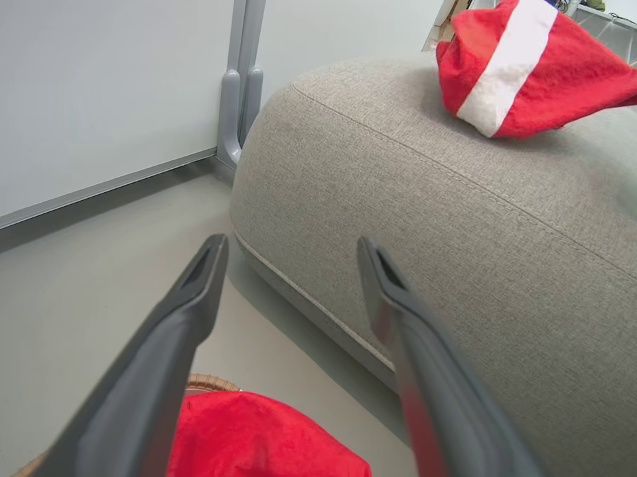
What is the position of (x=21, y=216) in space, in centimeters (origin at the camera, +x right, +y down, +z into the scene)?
(-41.8, -3.1, 40.7)

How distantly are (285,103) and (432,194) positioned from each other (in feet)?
0.60

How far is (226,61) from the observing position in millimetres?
559

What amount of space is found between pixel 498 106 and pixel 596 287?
163 millimetres

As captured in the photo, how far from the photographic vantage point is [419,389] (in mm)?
68

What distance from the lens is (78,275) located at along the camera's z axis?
1.458ft

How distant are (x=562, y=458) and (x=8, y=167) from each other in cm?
67.3

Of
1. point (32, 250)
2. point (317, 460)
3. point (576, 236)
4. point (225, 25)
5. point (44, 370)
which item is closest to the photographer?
point (317, 460)

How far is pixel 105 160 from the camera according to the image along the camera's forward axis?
1.536ft

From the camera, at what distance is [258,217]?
1.307 ft

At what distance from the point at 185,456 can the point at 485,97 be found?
376mm

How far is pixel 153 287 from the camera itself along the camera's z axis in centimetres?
47.0

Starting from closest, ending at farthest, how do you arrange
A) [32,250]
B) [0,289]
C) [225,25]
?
[0,289], [32,250], [225,25]

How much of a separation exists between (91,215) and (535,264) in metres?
0.62

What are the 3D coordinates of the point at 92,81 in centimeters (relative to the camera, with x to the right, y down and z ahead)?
(-29.9, -21.0, 38.9)

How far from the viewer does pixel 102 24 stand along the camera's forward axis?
35.9 centimetres

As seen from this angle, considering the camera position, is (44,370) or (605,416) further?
(44,370)

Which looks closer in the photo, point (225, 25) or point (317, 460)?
point (317, 460)

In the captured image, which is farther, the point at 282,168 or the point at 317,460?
the point at 282,168

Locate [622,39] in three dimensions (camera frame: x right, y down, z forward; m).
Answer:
(2.398, -1.568, 2.581)

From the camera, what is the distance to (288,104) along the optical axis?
346 millimetres

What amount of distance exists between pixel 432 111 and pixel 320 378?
36.2 centimetres

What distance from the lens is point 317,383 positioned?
0.45 meters
